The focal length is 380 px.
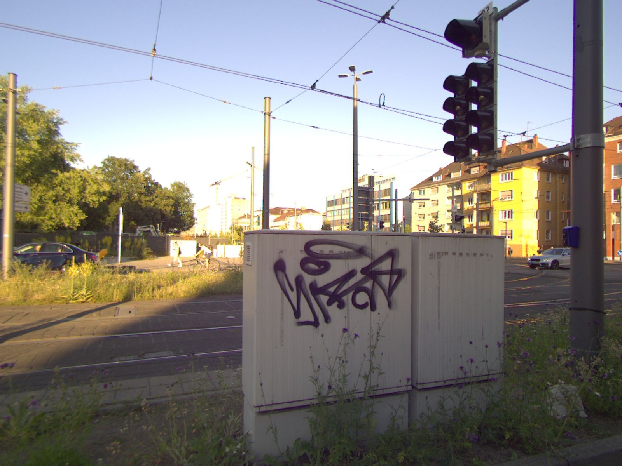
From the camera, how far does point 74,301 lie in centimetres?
884

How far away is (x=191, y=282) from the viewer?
1175 cm

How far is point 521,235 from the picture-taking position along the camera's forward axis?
2596 inches

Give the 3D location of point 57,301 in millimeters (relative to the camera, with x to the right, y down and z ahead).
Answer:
(-5900, 1528, 8715)

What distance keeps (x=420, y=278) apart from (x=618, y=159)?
67329mm

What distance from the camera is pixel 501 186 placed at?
226 ft

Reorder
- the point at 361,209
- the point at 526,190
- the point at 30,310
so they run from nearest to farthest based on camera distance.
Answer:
the point at 30,310 < the point at 361,209 < the point at 526,190

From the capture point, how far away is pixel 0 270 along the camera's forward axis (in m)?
11.3

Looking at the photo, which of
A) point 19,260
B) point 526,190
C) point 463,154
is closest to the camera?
point 463,154

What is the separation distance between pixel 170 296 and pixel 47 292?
2.91 metres

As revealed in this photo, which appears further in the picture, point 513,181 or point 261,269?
point 513,181

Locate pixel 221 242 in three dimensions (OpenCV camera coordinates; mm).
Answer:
(-10648, 1114, 44972)

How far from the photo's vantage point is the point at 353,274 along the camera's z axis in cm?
253

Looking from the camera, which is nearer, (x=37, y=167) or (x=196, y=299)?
(x=196, y=299)

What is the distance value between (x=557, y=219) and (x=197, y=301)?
77527 millimetres

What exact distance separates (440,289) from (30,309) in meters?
8.52

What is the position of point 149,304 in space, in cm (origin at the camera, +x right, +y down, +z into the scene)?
(-373, 158, 869)

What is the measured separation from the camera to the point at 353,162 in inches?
1153

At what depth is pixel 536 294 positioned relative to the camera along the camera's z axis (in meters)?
11.2

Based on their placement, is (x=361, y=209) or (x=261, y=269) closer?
(x=261, y=269)

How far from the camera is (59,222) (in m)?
59.6

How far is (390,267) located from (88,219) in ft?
265

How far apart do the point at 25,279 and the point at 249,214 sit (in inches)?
1021
